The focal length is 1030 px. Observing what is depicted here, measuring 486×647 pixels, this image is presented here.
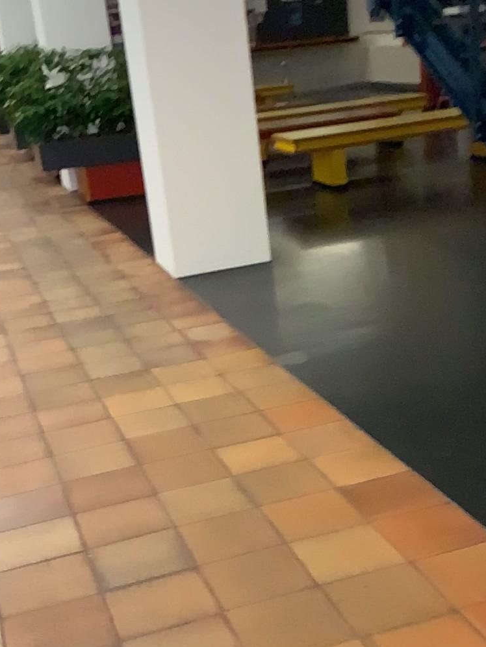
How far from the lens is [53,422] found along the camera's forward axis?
12.7 ft

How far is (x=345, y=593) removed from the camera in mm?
2490

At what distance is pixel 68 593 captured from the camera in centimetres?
265

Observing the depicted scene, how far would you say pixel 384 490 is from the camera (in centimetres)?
301

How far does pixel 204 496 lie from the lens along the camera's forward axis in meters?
3.12

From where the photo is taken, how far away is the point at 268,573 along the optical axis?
2.62m

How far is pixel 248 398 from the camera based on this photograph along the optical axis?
3.90m

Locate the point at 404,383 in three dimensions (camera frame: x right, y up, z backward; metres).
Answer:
(0.61, -0.23, -3.84)

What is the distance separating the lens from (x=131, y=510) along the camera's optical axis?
121 inches

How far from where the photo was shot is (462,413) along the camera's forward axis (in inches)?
137
